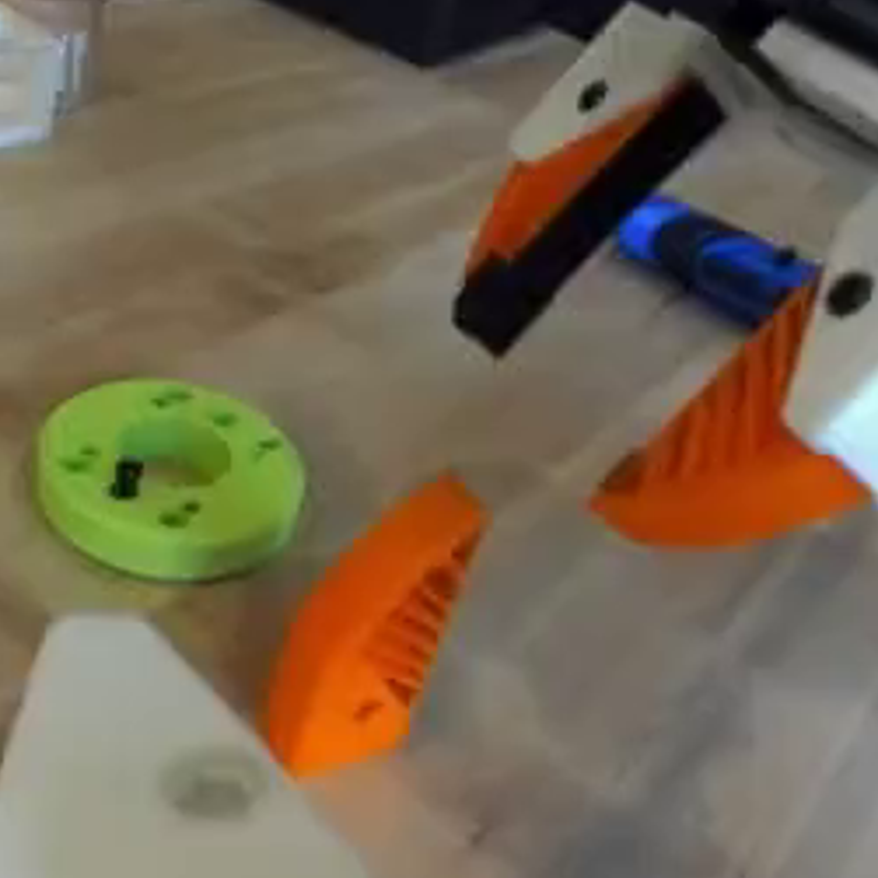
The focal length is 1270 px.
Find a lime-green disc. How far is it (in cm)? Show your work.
Location: (166, 470)
Endpoints: (36, 480), (302, 480)
Apparent size = 302 - 36 = 266 px
True size: about 8.8 cm
Distance = focal length * true size / apparent size = 1270 * 8.8 / 266 = 42.0 cm
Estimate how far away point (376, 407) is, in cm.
52.3
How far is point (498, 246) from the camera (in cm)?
35.7
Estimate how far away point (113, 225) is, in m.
0.590
